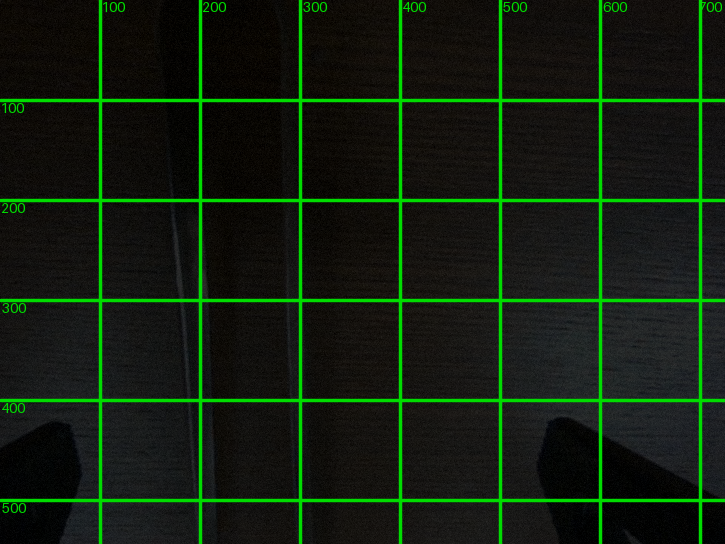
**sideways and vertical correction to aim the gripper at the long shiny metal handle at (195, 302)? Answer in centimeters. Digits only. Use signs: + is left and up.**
+2.8, +1.2

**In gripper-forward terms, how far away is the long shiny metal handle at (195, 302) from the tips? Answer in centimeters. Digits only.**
3.5

